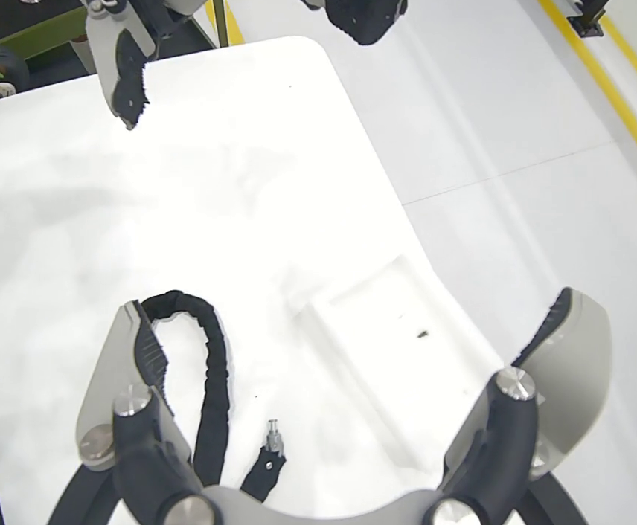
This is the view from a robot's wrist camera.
Q: Find which of pixel [513, 88] and pixel [221, 453] lies farther from the camera.
[A] pixel [513, 88] [B] pixel [221, 453]
A: A
Q: Say which is nearer to the lens: pixel [490, 120] or pixel [169, 247].
[A] pixel [490, 120] [B] pixel [169, 247]
A: B
Q: Need the closer of pixel [353, 311] and pixel [538, 250] to the camera.
[A] pixel [538, 250] [B] pixel [353, 311]
A: B
Q: Say the depth of pixel [391, 480].
[A] 0.09 m [B] 0.42 m [C] 0.04 m [D] 0.20 m
A: B
Q: Determine the distance from pixel [513, 88] to pixel [169, 247].
[A] 1.60 m [B] 3.42 m [C] 7.33 m
A: A
